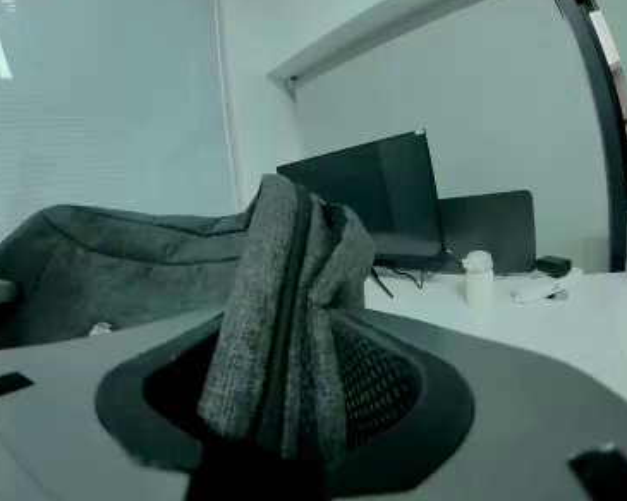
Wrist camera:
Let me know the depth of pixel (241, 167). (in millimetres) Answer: Around 1144 millimetres
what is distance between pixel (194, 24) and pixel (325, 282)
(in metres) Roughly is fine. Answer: Around 1.46 metres
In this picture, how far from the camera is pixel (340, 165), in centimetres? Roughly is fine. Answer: Around 82 centimetres
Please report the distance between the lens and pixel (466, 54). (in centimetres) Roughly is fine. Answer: Around 71 centimetres
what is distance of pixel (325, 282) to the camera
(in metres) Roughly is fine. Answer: Around 0.10 metres
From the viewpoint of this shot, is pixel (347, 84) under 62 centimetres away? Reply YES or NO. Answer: NO
